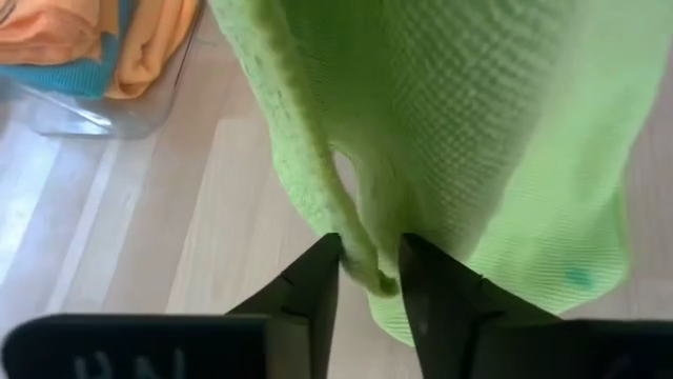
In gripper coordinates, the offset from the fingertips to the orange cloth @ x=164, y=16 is 14 centimeters left, 9 centimeters up and 18 centimeters forward.
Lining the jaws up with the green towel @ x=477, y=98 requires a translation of 2 centimeters right and 5 centimeters up.
